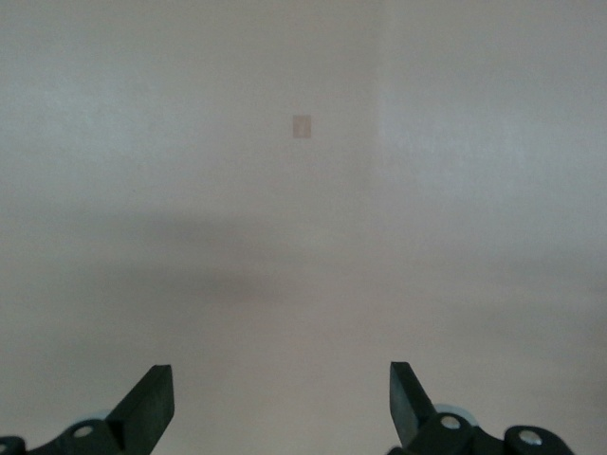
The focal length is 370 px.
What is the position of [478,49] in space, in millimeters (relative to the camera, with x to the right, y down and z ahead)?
(218, -230, 461)

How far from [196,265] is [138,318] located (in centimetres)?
12.1

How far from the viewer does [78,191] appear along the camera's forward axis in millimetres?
516

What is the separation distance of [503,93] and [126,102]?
497 mm

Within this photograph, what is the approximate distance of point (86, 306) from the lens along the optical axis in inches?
21.26

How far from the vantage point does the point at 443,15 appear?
18.03 inches

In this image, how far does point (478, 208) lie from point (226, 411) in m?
0.47

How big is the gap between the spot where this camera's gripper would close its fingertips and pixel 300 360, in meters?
0.39

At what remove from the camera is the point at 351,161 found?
49.0 cm

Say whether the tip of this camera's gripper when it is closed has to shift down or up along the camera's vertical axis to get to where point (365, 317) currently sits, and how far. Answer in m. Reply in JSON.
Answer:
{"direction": "down", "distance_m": 0.058}

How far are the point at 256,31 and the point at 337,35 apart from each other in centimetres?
10.5

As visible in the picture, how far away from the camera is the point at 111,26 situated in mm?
483

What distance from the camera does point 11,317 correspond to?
549mm

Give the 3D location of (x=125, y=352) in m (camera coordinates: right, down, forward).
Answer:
(-0.271, 0.181, 0.547)

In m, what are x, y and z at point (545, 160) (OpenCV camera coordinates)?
(0.312, -0.093, 0.475)

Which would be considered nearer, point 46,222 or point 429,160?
point 429,160

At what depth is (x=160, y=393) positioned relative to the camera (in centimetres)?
13.8

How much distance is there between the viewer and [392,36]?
1.526ft

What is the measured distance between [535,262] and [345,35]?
0.39 m

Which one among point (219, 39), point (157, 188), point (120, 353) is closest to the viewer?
point (219, 39)

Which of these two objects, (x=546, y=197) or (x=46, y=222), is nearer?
(x=546, y=197)

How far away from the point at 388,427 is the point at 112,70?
2.088ft

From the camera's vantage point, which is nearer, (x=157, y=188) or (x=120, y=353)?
(x=157, y=188)

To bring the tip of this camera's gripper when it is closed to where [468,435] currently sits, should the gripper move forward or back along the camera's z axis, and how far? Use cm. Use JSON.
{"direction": "back", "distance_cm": 6.6}

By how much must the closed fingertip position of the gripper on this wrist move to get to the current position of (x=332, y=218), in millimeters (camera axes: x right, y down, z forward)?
(46, -80, 338)

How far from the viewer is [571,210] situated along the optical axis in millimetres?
482

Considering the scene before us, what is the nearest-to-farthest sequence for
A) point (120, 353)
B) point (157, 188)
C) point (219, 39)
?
point (219, 39)
point (157, 188)
point (120, 353)
